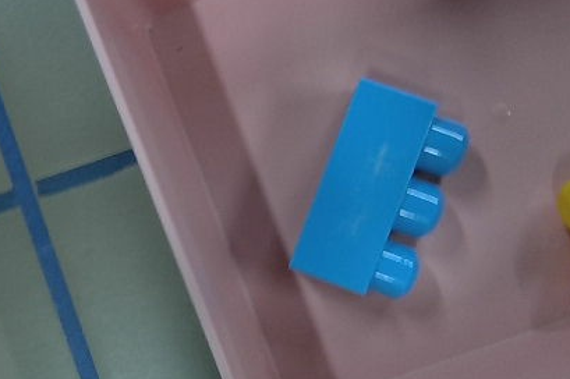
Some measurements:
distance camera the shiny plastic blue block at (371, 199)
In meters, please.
0.299 metres
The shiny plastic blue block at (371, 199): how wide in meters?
0.057 metres
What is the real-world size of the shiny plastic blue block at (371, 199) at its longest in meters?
0.094 metres
